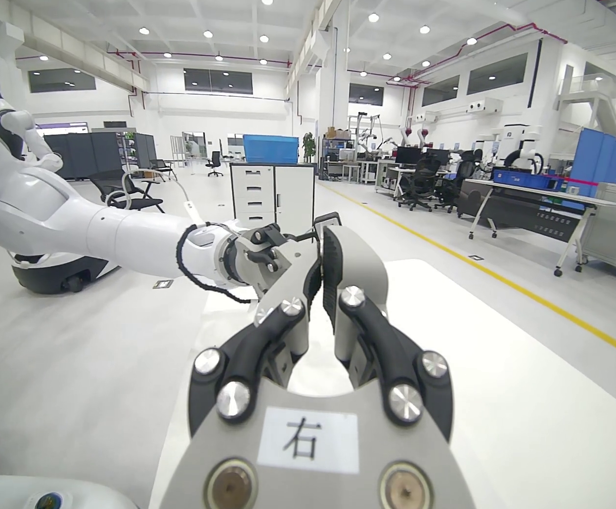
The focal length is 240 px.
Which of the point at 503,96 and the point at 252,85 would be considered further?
the point at 252,85

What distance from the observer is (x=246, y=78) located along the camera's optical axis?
20.382 feet

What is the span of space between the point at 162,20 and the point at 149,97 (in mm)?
2546

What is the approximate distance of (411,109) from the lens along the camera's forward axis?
21.583 feet

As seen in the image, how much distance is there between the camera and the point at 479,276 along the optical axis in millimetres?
1970

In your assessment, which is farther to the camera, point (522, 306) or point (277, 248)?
point (522, 306)

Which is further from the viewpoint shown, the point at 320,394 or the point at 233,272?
the point at 320,394

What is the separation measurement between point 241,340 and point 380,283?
0.185 ft

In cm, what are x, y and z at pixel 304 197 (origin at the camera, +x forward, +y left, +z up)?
(219.5, 1.1, 54.3)

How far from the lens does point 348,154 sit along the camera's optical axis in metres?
5.961

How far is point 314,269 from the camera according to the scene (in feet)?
0.350

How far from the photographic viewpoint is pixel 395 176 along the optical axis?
15.592 ft

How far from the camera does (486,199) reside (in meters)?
2.725

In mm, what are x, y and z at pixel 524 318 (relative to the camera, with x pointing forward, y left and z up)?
(1452, -1427, -425)

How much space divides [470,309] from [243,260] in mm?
480

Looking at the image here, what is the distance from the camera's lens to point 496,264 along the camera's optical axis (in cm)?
216.6

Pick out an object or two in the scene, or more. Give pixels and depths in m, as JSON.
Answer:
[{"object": "bare tabletop", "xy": [462, 347], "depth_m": 0.387}]

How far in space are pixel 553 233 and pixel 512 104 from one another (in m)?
4.320
